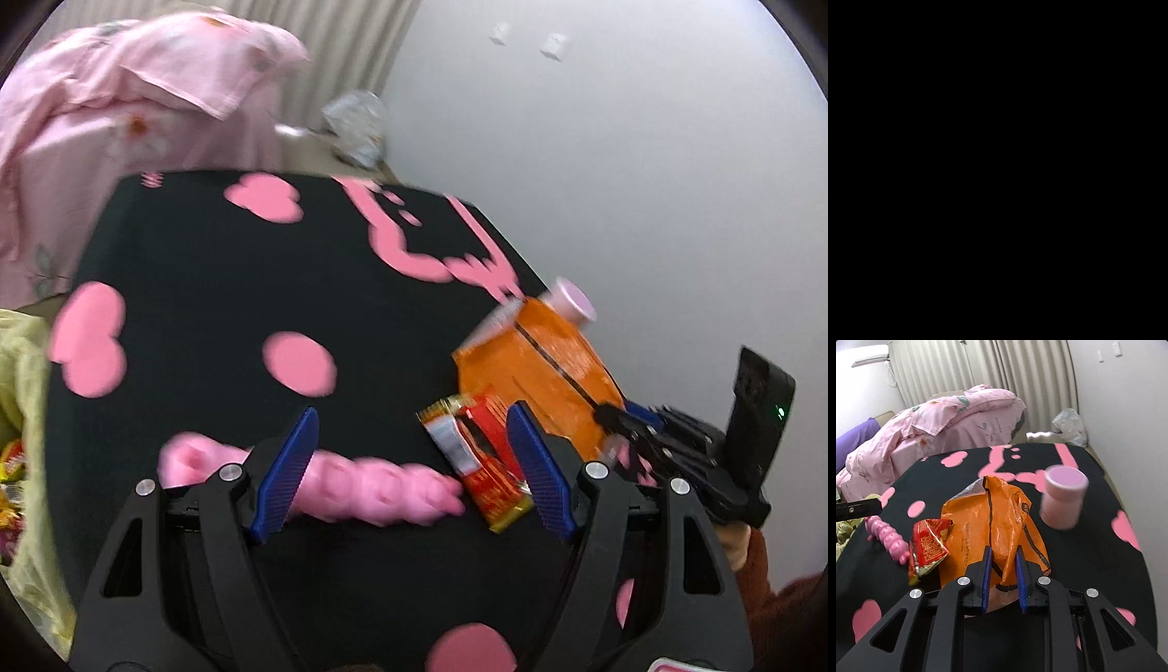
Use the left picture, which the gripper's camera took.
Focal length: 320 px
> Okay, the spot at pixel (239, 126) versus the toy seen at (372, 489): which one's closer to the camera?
The toy seen at (372, 489).
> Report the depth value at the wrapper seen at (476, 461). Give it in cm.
About 17.2cm.
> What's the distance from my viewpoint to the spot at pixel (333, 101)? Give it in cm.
About 164.6cm.
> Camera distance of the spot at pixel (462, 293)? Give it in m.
About 0.316m.
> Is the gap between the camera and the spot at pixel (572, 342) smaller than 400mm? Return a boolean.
True
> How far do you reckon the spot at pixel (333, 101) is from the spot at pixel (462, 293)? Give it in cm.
About 205.1cm.
